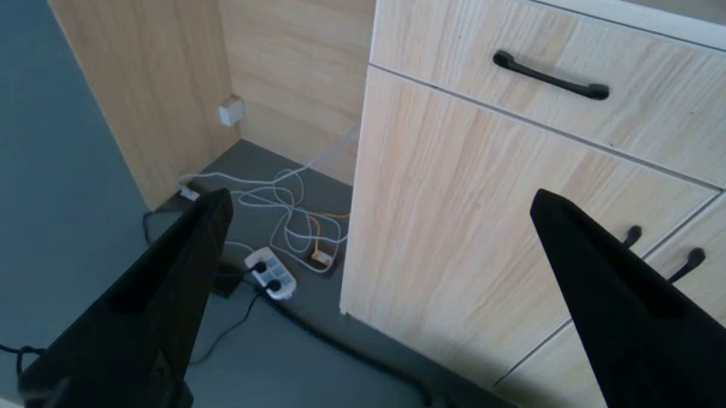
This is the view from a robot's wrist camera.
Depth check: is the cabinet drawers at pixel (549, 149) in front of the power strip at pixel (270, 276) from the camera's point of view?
yes
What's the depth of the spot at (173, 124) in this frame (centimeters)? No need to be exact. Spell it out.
one hundred fourteen centimetres
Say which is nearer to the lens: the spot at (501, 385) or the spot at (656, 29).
the spot at (656, 29)
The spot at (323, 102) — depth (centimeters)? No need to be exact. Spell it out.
one hundred eighteen centimetres
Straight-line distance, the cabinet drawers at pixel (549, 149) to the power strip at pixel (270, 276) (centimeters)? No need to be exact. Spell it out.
eighty-six centimetres
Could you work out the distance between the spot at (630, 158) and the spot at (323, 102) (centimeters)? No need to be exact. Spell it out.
eighty-six centimetres
